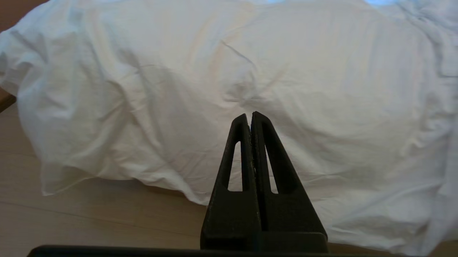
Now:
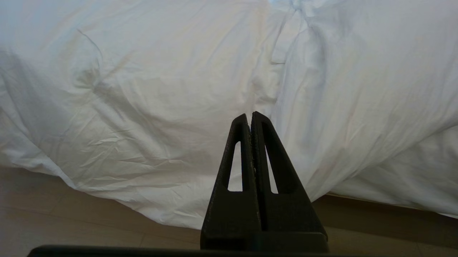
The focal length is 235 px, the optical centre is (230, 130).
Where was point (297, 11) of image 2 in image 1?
[426, 20]
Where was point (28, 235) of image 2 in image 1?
[118, 246]
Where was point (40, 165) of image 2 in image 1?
[162, 179]
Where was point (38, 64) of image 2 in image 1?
[189, 78]
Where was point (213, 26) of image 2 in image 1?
[356, 37]
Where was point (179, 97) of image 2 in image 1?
[347, 112]
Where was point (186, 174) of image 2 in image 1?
[338, 189]
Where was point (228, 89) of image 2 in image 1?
[399, 103]
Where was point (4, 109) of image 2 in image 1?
[141, 123]
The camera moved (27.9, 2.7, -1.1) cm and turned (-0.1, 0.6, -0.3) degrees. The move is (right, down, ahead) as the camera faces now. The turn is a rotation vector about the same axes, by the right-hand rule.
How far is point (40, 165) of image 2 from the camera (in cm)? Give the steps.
Same point in image 1: (162, 179)
Lens distortion: small
Without the rotation = (162, 179) rotated by (0.1, -0.6, 0.3) degrees = (159, 178)
Parallax in x = 159 - 40 = 119 px
Pixels from centre = 159 - 230 = -71 px
Depth = (focal length × move right - pixels from centre × move ahead) / parallax = (235 × 27.9 - (-71) × (-1.1)) / 119 = (6556.5 - 78.1) / 119 = 6478.4 / 119 = 54.4 cm
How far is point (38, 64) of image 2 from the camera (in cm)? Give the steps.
Same point in image 1: (189, 78)
Lens distortion: small
Without the rotation = (189, 78) rotated by (0.1, -0.6, 0.3) degrees = (187, 77)
Parallax in x = 187 - 38 = 149 px
Pixels from centre = 187 - 230 = -43 px
Depth = (focal length × move right - pixels from centre × move ahead) / parallax = (235 × 27.9 - (-43) × (-1.1)) / 149 = (6556.5 - 47.3) / 149 = 6509.2 / 149 = 43.7 cm
